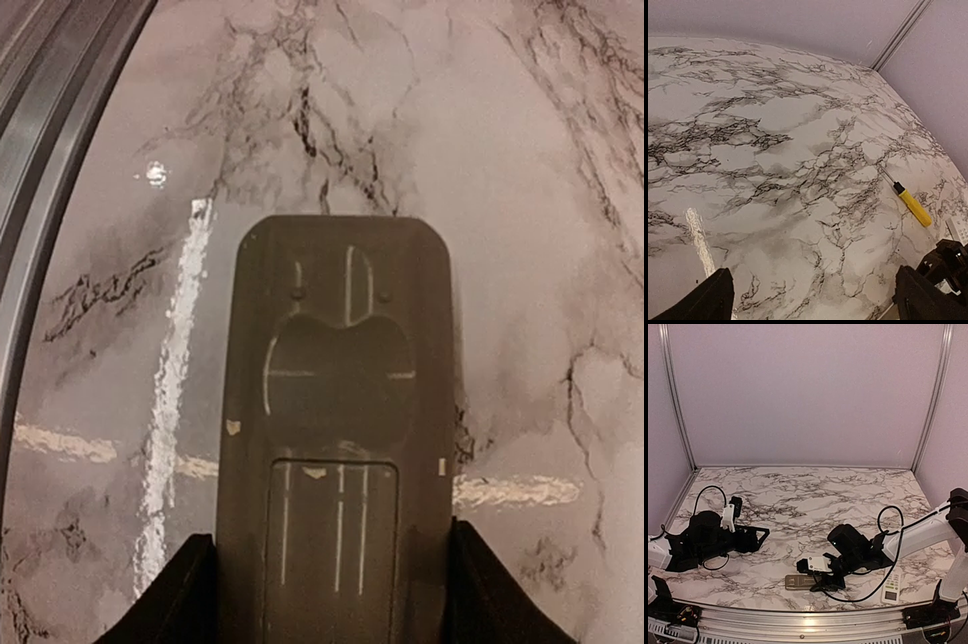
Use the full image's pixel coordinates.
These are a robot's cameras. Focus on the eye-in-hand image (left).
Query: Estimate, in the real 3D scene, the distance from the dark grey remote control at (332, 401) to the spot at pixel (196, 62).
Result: ~13.4 cm.
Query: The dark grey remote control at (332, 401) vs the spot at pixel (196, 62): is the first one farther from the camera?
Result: Nope.
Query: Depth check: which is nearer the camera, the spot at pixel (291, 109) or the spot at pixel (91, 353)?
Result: The spot at pixel (91, 353).
